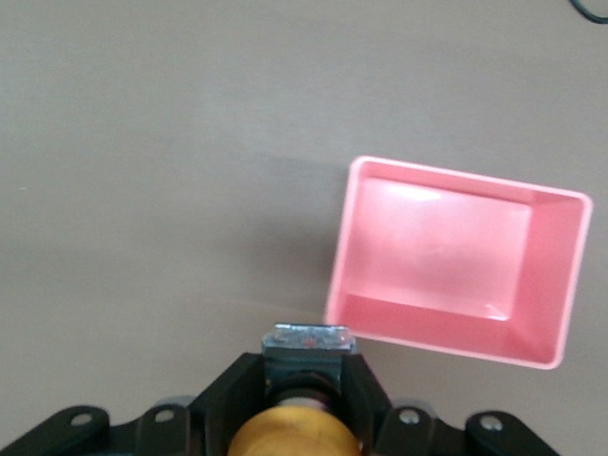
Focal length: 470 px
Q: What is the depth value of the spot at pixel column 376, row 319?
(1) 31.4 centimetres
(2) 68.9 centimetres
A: 1
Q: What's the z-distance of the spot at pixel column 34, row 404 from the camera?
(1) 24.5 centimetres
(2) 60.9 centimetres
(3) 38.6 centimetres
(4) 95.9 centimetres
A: 3
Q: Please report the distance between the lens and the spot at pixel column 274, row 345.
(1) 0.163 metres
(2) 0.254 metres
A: 1
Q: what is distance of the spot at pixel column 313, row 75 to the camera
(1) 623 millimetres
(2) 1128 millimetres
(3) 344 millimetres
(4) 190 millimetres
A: 3
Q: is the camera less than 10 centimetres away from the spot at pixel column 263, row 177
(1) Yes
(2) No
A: 2
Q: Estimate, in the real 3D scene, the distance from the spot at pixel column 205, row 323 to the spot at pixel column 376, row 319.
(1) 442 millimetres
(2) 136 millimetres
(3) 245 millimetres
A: 2
